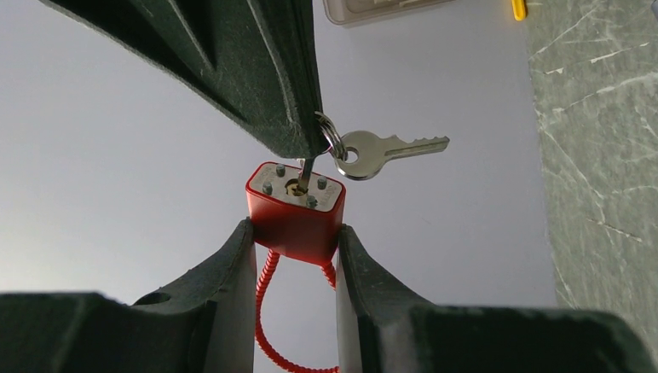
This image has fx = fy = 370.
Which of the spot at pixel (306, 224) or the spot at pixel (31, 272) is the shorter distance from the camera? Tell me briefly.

the spot at pixel (306, 224)

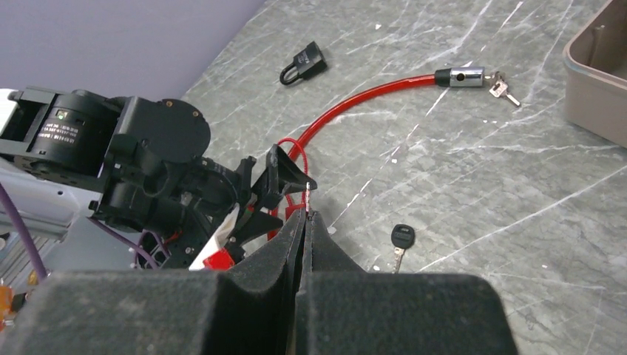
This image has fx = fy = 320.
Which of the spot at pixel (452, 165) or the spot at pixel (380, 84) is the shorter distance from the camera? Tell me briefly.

the spot at pixel (452, 165)

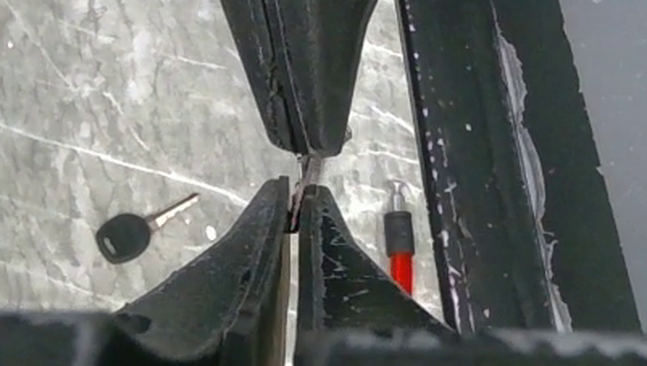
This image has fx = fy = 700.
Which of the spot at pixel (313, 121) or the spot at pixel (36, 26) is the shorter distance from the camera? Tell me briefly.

the spot at pixel (313, 121)

